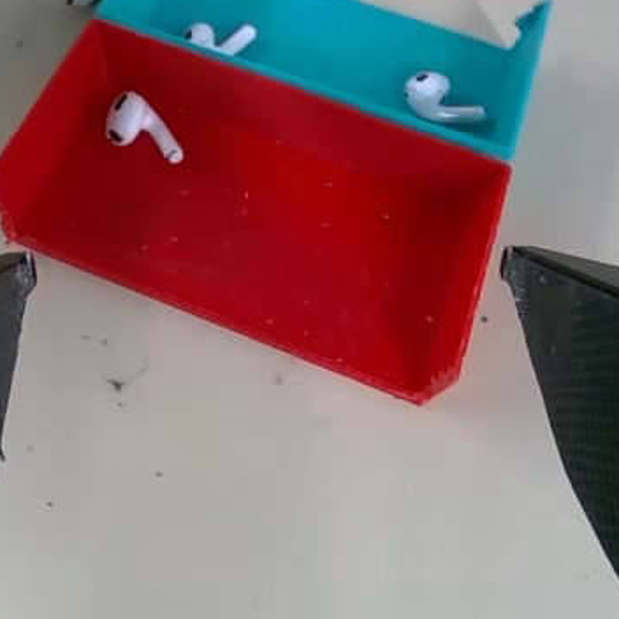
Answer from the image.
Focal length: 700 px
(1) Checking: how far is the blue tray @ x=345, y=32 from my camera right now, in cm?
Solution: I'd say 29.8 centimetres.
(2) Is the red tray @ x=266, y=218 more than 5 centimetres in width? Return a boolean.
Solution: true
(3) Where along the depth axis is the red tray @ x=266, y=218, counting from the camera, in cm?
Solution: Its depth is about 25.8 centimetres.
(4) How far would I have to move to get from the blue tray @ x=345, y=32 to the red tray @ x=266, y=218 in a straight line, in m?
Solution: It's about 0.097 metres.
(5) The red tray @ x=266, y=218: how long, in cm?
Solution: close to 16.0 centimetres
